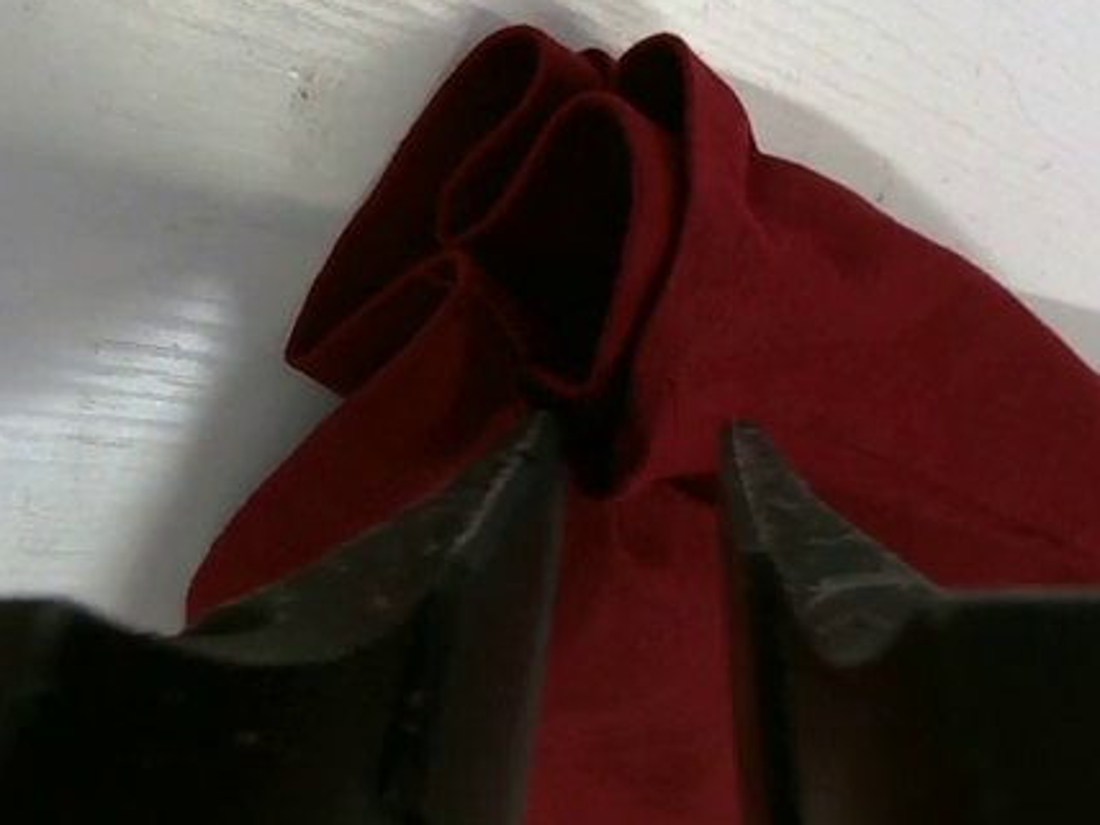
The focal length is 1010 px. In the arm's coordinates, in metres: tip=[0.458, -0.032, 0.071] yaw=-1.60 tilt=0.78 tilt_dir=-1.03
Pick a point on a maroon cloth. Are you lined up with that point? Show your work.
Maroon cloth: at (579, 240)
Going straight down, the gripper lands at: (614, 423)
Error right in the picture ≈ 0.006 m (as if seen from straight overhead; perspective puts the point's pixel left of the landing spot)
Error up in the picture ≈ 0.023 m
Picture right, in the arm's axes = (cos(yaw), sin(yaw)) = (cos(-1.60), sin(-1.60)) = (-0.029, -1.000)
Picture up, in the arm's axes = (-sin(yaw), cos(yaw)) = (1.000, -0.029)
Move = error right × picture right + error up × picture up = 0.006 × (-0.029, -1.000) + 0.023 × (1.000, -0.029) = (0.023, -0.007) m
New position = tip + move = (0.458, -0.032) + (0.023, -0.007) = (0.481, -0.039) m
Length of the move = √(0.023² + (-0.007)²) = 0.024 m
Lined up (within 0.02 m)? 0.024 ≥ 0.02, so no
